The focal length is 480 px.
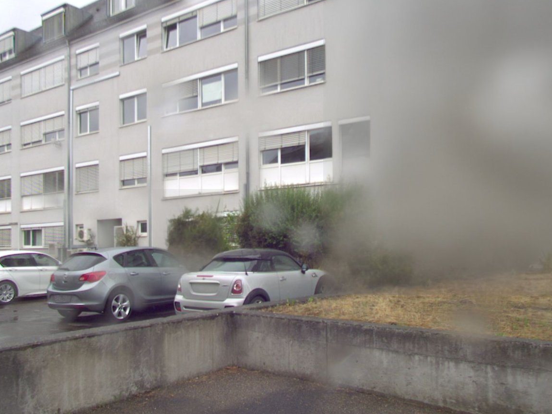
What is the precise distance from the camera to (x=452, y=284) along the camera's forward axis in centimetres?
961

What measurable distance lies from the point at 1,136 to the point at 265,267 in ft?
90.6

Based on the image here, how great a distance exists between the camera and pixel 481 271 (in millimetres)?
11854

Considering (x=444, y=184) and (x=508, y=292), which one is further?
(x=444, y=184)

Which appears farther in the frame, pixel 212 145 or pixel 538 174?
pixel 212 145

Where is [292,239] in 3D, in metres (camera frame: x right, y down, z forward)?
(0.43, 0.86, 13.34)

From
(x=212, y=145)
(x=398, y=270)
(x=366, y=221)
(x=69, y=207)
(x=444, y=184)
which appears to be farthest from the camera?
(x=69, y=207)

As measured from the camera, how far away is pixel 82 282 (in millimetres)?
8728

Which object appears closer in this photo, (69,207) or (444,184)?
(444,184)

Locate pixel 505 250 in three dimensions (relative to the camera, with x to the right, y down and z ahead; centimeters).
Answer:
(682, 131, 1538)

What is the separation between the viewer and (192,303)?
7978 millimetres

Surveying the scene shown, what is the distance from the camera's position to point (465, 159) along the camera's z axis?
52.7 ft

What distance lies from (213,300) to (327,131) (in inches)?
575

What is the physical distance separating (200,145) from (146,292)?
1229 centimetres

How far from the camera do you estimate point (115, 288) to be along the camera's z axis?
29.4 ft

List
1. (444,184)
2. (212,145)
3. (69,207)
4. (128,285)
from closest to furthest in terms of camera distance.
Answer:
(128,285)
(444,184)
(212,145)
(69,207)

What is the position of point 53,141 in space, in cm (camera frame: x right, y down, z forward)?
(-1229, -358, 2534)

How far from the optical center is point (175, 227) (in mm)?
21596

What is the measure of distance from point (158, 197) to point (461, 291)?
1630 cm

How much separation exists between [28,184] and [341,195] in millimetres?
19540

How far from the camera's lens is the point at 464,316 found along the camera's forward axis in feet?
17.7

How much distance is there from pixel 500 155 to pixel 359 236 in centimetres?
480

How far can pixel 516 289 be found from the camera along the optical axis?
8.67 m
